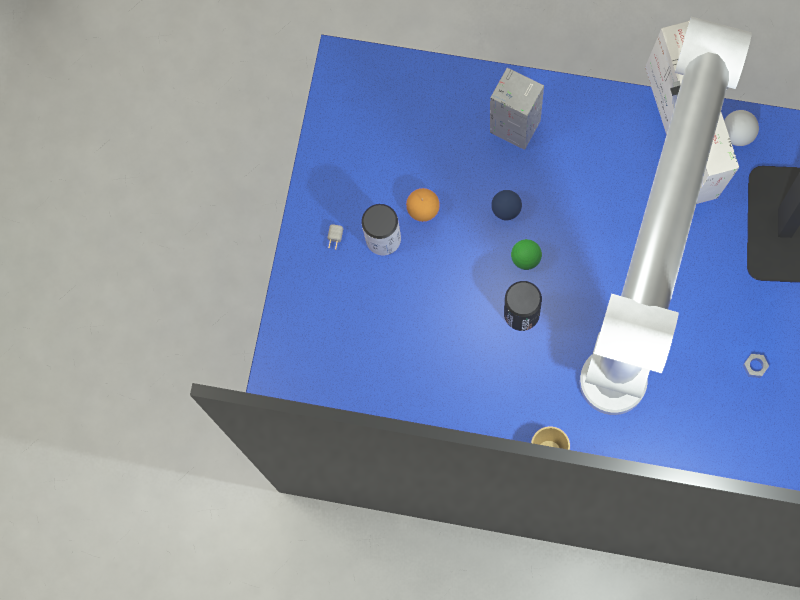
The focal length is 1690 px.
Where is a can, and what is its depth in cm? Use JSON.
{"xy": [522, 305], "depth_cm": 299.8}
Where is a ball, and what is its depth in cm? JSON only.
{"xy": [526, 254], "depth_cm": 308.8}
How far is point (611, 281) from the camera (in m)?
3.13
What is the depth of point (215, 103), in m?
4.07
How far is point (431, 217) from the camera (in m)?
3.14
